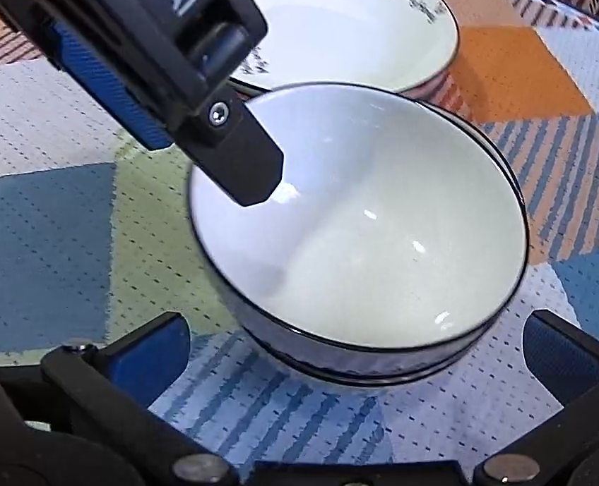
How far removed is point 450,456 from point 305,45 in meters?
0.29

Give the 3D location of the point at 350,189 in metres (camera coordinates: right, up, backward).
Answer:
(0.019, 0.020, -0.199)

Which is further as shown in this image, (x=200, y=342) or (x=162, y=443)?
(x=200, y=342)

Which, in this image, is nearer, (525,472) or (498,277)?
(525,472)

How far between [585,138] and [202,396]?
0.33m

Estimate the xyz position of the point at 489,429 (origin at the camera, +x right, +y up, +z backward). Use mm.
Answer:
(89, -92, -233)

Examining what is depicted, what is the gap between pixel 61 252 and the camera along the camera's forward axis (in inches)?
10.68

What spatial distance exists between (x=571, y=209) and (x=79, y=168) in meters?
0.32

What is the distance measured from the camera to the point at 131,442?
0.215ft

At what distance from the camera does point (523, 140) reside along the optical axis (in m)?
0.35

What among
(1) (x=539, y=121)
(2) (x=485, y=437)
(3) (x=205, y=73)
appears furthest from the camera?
(1) (x=539, y=121)

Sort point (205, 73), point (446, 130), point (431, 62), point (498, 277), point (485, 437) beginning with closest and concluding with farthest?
point (205, 73), point (498, 277), point (446, 130), point (485, 437), point (431, 62)

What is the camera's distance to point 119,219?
0.29 metres

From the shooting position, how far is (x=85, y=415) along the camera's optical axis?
0.239 feet

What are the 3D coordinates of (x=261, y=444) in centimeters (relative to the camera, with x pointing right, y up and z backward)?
(-1.8, -9.0, -22.4)

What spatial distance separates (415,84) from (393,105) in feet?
0.37

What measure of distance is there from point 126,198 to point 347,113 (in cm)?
15.5

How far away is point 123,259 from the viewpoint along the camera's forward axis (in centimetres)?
27.2

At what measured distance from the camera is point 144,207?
0.963ft

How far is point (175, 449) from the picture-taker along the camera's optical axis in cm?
6.5

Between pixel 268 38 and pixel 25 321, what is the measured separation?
0.25 m

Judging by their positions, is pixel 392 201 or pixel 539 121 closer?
pixel 392 201

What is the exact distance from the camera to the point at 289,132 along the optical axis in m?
0.20
